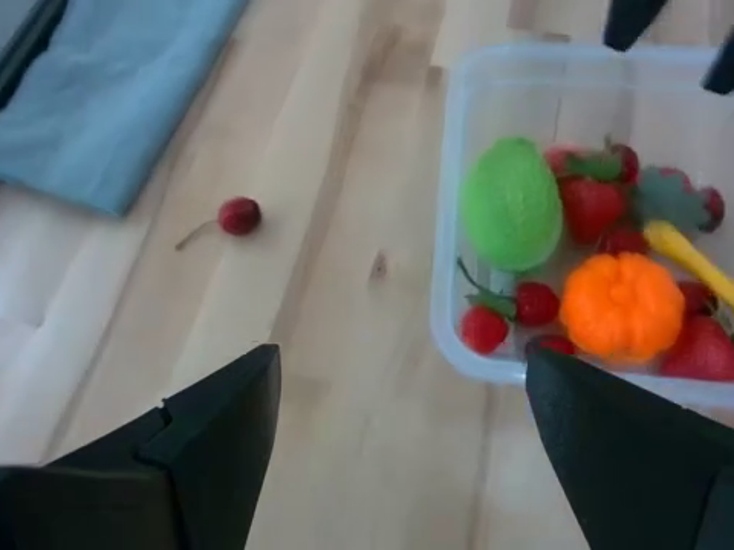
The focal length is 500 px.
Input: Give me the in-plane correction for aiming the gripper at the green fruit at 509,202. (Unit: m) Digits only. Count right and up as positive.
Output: (+0.06, +0.01)
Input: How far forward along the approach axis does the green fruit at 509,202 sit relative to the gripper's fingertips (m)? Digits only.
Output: 0.14
